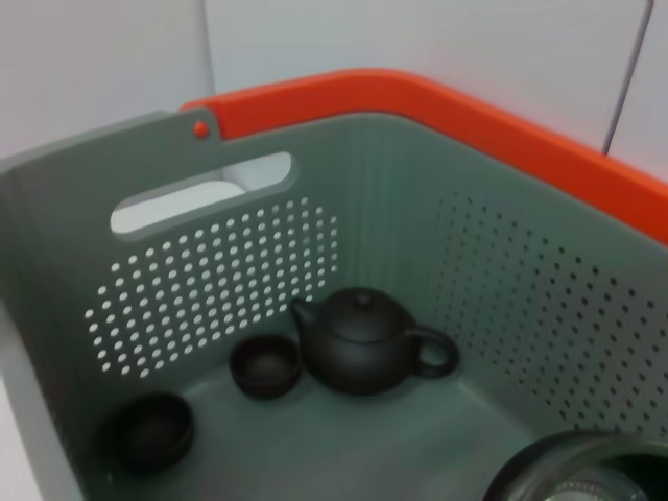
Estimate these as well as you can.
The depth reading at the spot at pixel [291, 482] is 387 millimeters.
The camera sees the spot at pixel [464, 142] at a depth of 364 millimeters.
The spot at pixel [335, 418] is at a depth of 425 millimeters.
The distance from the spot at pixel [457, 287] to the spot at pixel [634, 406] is 124 millimeters.
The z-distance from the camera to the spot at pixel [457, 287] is 413 millimeters.
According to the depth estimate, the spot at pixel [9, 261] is 295 millimeters from the camera.
